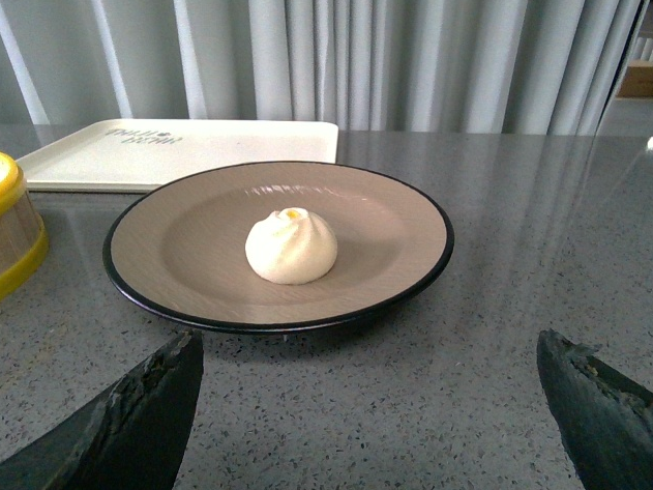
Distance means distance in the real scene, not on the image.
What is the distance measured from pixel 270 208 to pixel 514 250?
209 mm

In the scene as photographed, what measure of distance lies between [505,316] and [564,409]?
192 mm

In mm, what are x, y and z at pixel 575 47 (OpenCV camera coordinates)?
(370, -293, 607)

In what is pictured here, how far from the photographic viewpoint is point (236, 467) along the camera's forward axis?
17.8 cm

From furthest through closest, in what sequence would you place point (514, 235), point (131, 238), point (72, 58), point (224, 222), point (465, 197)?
point (72, 58)
point (465, 197)
point (514, 235)
point (224, 222)
point (131, 238)

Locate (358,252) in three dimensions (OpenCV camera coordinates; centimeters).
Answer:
(2.4, 0.5, 30.5)

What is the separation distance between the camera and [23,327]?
25.8 centimetres

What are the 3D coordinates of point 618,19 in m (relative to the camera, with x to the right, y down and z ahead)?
(0.406, -0.314, 0.571)

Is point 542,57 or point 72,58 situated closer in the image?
point 542,57

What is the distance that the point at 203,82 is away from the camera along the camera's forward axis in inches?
25.74

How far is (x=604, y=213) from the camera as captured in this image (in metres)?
0.409

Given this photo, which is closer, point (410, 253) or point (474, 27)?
point (410, 253)

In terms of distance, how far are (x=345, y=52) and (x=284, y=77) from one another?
10.2cm

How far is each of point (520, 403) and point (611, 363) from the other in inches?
2.76

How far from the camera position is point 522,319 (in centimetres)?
26.6

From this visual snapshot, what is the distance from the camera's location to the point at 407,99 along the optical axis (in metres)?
0.678

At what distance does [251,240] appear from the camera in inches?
10.24

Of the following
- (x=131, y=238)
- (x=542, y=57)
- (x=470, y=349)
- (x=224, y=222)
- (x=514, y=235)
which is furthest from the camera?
(x=542, y=57)

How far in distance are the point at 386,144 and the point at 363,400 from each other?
0.470 meters

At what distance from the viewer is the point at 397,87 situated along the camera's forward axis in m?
0.664

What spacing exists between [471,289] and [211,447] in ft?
0.655

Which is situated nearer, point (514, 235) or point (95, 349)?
point (95, 349)

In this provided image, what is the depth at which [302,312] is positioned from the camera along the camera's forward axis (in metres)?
0.208
